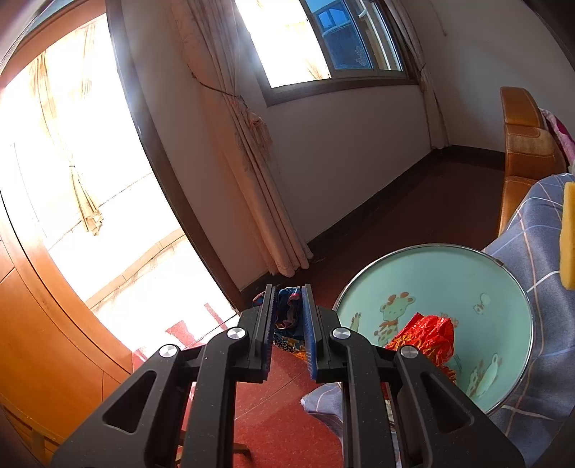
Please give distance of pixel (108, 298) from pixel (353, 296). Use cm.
259.3 centimeters
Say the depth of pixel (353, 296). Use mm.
229 millimeters
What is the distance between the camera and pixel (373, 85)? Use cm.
121.4 centimeters
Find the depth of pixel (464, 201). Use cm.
122.2 centimeters
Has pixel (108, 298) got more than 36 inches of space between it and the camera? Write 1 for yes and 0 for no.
1
